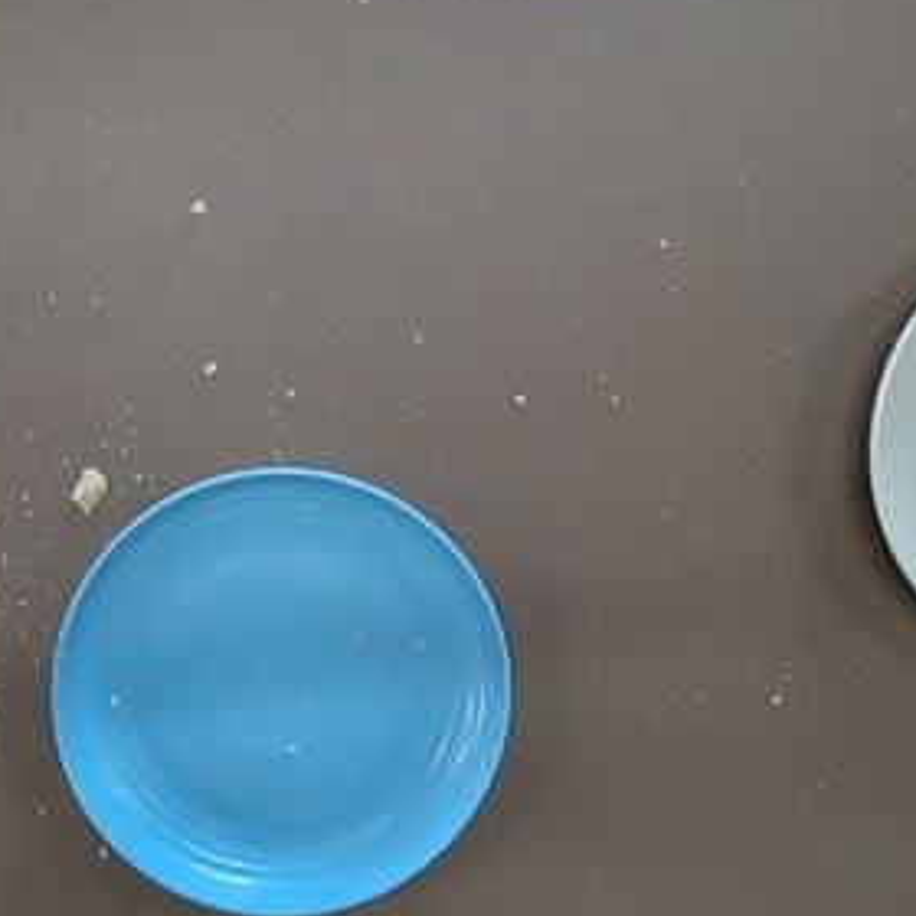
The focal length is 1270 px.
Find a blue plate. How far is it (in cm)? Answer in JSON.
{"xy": [279, 688], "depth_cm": 56.3}
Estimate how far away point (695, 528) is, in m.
0.57
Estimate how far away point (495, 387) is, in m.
0.56
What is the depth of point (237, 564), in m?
0.55
